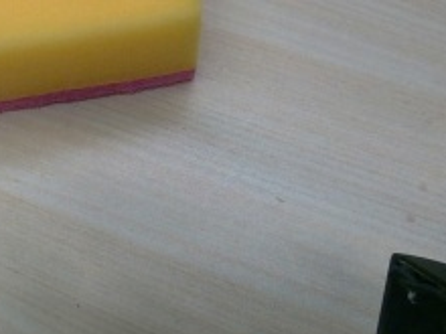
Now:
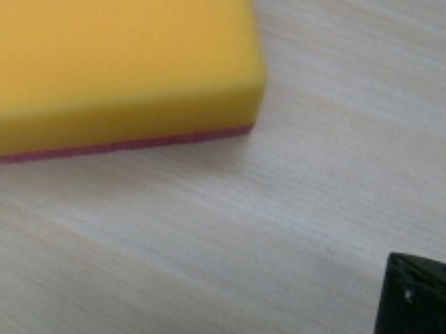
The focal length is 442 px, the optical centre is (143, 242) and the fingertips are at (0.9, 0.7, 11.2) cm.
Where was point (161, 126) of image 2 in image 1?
[95, 72]
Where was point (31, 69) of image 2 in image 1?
out of view
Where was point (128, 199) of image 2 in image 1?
[66, 155]
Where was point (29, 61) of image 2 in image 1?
out of view
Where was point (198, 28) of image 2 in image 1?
out of view
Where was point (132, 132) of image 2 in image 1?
[66, 81]
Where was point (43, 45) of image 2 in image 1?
out of view
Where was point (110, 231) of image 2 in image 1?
[48, 189]
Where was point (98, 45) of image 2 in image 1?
out of view
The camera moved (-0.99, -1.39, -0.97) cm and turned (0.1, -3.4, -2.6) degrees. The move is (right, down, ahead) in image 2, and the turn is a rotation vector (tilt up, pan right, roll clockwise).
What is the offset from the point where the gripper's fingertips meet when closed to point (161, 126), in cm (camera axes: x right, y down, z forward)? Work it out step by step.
Same point in image 1: (95, 72)
Lens distortion: small
With the camera's turn undone = (95, 72) rotated by (-0.1, 3.4, 2.6) degrees = (129, 72)
Parallax in y = 72 − 126 = -54 px
Pixels from centre = 72 − 242 = -170 px
Depth = (focal length × move down − pixels from centre × move ahead) / parallax = (442 × (-1.39) − (-170) × (-0.97)) / (-54) = (-614.38 − 164.9) / (-54) = -779.28 / (-54) = 14.4 cm
Right of the camera = (x − centre x) × depth / focal length = (161 − 143) × 14.4 / 442 = 0.6 cm
Down from the camera = (y − centre y) × depth / focal length = (126 − 242) × 14.4 / 442 = -3.8 cm
Offset = (right, down, depth) − fingertips = (0.6, -3.8, 14.4) − (0.9, 0.7, 11.2) = (-0.3, -4.5, 3.2) cm
Would the fingertips close on that exact spot? no
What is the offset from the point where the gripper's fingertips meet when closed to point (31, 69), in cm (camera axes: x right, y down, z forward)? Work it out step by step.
Same point in image 1: out of view, so can't triangulate
Depth by eye ≈ 12.9 cm
Right of the camera = (x − centre x) × depth / focal length = (31 − 143) × 12.9 / 442 = -3.3 cm
Down from the camera = (y − centre y) × depth / focal length = (69 − 242) × 12.9 / 442 = -5.0 cm
Offset = (right, down, depth) − fingertips = (-3.3, -5.0, 12.9) − (0.9, 0.7, 11.2) = (-4.2, -5.7, 1.7) cm
Would the fingertips close on that exact spot? no
